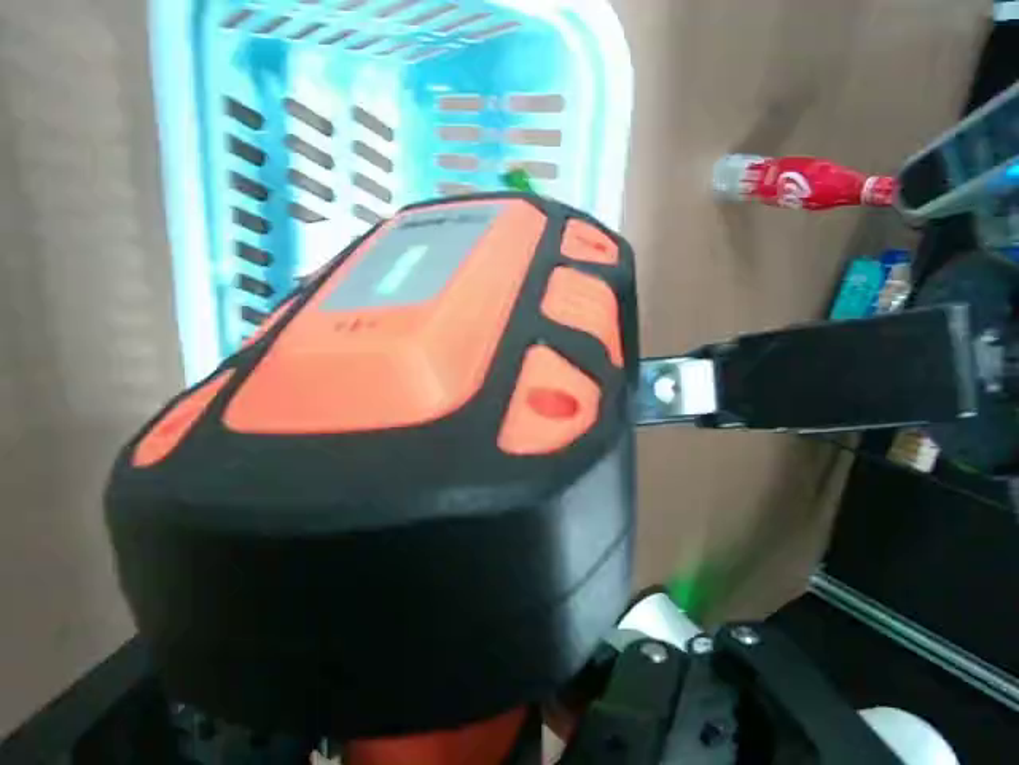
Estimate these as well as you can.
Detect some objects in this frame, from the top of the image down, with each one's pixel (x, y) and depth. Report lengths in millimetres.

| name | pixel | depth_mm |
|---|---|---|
| light blue plastic basket | [288, 129] | 401 |
| red plastic bottle | [792, 182] | 641 |

